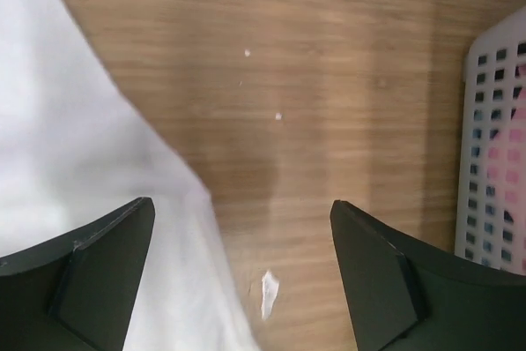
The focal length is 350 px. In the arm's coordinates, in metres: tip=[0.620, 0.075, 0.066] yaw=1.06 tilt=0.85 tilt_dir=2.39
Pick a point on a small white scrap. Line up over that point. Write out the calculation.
Small white scrap: pixel (270, 284)
Going straight down, the gripper lands at: (223, 195)
Error right in the image ≈ 0.029 m
Error up in the image ≈ -0.051 m
Image right, in the arm's axes = (cos(yaw), sin(yaw)) = (cos(1.06), sin(1.06)) = (0.489, 0.872)
Image up, in the arm's axes = (-sin(yaw), cos(yaw)) = (-0.872, 0.489)
Move = error right * image right + error up * image up = 0.029 * (0.489, 0.872) + (-0.051) * (-0.872, 0.489) = (0.059, 0.000) m
Goal = tip + move = (0.620, 0.075) + (0.059, 0.000) = (0.679, 0.075) m
Length of the move = sqrt(0.059^2 + 0.000^2) = 0.059 m
Lined up before the move (within 0.02 m)? 0.059 >= 0.02, so no
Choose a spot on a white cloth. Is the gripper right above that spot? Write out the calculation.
White cloth: pixel (59, 152)
Going straight down, the gripper lands at: (223, 195)
Error right in the image ≈ -0.077 m
Error up in the image ≈ 0.023 m
Image right, in the arm's axes = (cos(yaw), sin(yaw)) = (cos(1.06), sin(1.06)) = (0.489, 0.872)
Image up, in the arm's axes = (-sin(yaw), cos(yaw)) = (-0.872, 0.489)
Move = error right * image right + error up * image up = -0.077 * (0.489, 0.872) + 0.023 * (-0.872, 0.489) = (-0.058, -0.056) m
Goal = tip + move = (0.620, 0.075) + (-0.058, -0.056) = (0.562, 0.019) m
Length of the move = sqrt((-0.058)^2 + (-0.056)^2) = 0.081 m
Lined up (within 0.02 m)? 0.081 >= 0.02, so no
